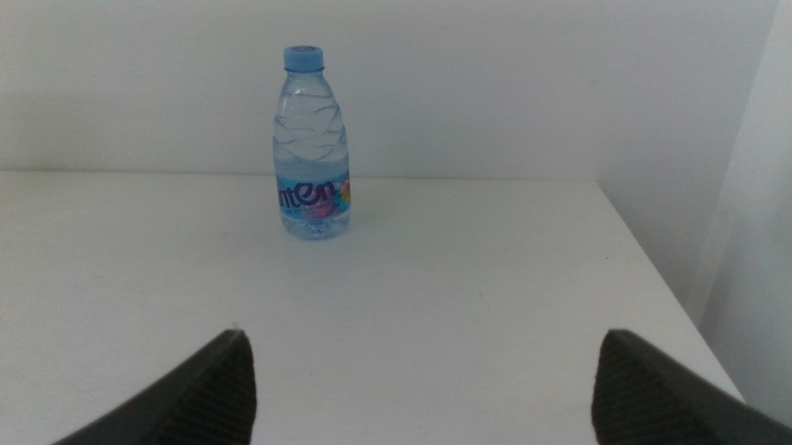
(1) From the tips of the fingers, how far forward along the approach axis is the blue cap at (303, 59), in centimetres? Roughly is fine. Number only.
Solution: 38
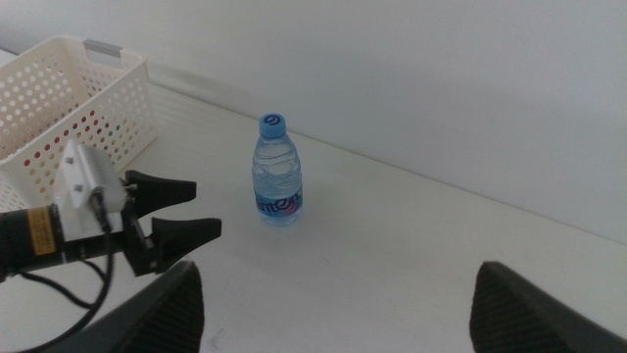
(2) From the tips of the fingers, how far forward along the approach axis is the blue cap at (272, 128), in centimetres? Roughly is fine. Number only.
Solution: 41
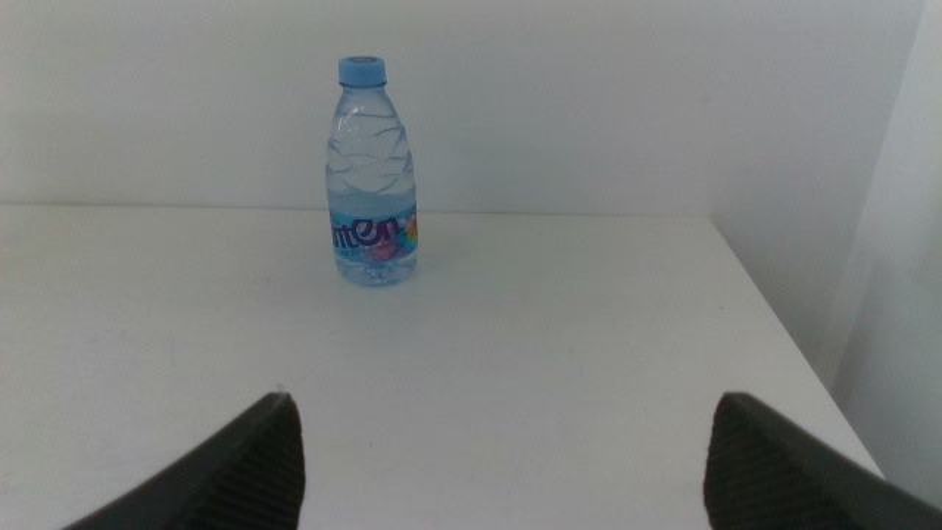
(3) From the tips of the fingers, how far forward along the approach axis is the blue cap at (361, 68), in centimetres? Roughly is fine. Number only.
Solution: 38
